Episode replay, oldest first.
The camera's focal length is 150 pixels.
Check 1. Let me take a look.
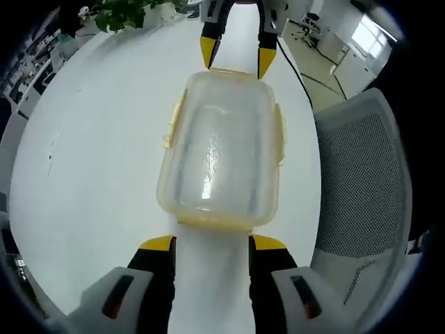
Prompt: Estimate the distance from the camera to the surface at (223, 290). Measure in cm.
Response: about 15.3 centimetres

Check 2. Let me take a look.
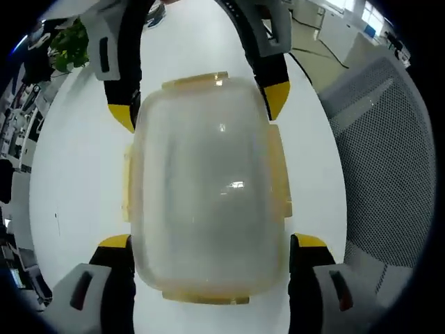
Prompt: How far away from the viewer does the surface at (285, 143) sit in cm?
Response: about 16.3 centimetres

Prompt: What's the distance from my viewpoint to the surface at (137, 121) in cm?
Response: about 11.4 centimetres

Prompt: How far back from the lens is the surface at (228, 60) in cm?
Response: about 21.0 centimetres

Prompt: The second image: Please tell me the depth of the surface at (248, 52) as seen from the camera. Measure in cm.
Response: about 7.0 centimetres

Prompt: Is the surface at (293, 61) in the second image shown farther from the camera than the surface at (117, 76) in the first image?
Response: no

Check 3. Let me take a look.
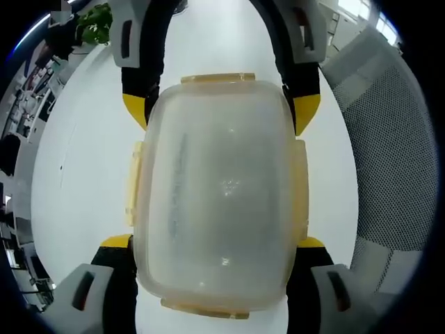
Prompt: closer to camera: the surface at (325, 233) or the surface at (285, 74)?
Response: the surface at (285, 74)

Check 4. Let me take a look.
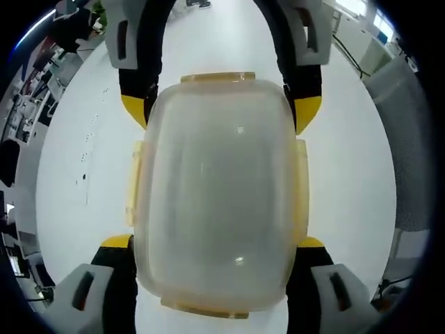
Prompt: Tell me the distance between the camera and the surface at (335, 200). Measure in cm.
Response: about 13.2 centimetres

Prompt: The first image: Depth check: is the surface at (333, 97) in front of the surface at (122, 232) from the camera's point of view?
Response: no

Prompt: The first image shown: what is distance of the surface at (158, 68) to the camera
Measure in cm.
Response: about 25.6 centimetres

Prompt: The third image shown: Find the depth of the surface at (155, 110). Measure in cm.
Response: about 11.0 centimetres

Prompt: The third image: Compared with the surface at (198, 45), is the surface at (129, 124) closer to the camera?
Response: yes

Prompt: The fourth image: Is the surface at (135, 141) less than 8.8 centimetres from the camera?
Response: no

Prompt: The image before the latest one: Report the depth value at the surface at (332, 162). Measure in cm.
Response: about 14.4 centimetres

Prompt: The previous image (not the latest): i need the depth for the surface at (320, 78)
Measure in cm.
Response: about 17.7 centimetres

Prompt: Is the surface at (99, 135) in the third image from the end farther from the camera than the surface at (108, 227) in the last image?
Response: yes

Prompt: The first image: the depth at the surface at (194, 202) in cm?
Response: about 18.6 centimetres

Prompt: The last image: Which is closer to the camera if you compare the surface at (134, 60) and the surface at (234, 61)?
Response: the surface at (134, 60)

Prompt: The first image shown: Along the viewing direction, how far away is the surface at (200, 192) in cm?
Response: about 19.1 centimetres

